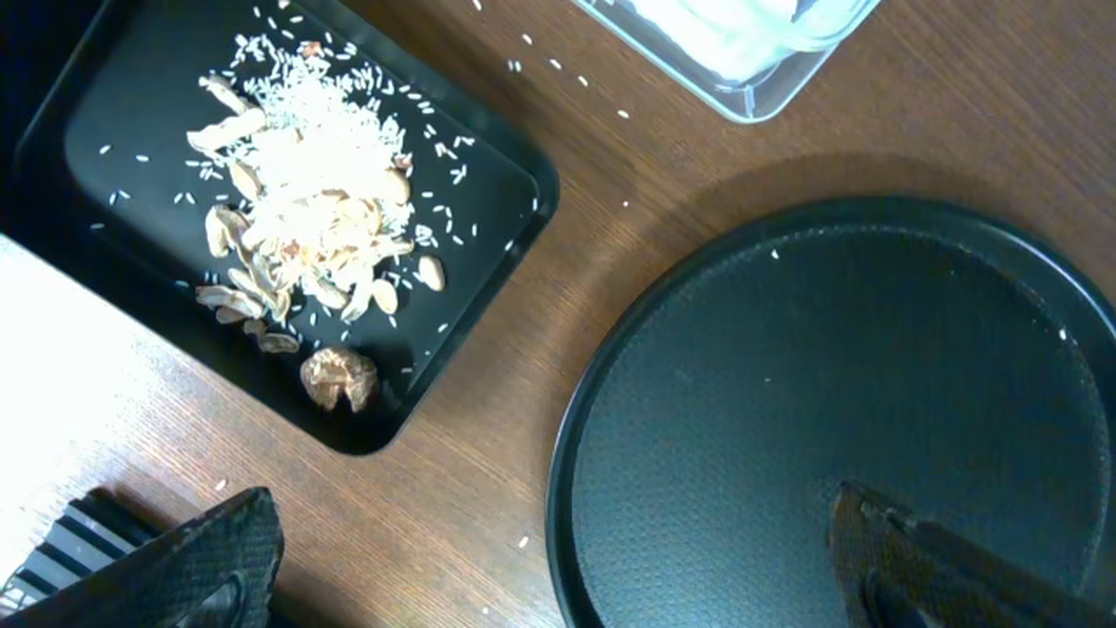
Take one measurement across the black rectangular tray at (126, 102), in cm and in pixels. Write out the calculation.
Physical size ~ 25.8 cm
Edges: (75, 53), (477, 319)
Size in pixels = sqrt((477 - 75)**2 + (319 - 53)**2) = 482 px
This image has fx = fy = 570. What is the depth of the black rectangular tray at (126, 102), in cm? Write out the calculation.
Depth = focal length * physical size / size in pixels = 570 * 25.8 / 482 = 30.5 cm
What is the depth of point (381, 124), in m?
0.31
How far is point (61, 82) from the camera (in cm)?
30.3
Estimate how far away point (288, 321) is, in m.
0.32
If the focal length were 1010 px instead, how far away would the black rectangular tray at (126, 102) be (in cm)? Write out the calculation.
Depth = focal length * physical size / size in pixels = 1010 * 25.8 / 482 = 54.1 cm
